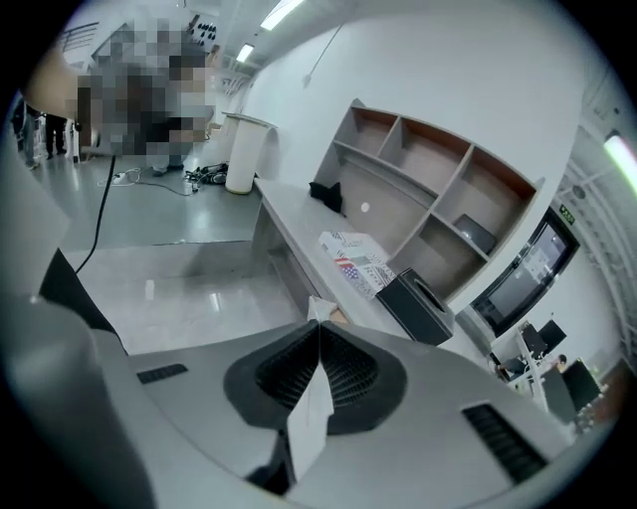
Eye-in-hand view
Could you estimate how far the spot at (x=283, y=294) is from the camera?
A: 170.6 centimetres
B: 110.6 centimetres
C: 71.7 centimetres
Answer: B
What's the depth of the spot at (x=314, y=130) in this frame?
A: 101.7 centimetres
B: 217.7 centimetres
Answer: A
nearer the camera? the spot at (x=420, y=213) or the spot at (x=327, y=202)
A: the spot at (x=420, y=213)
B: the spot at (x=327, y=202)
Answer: A
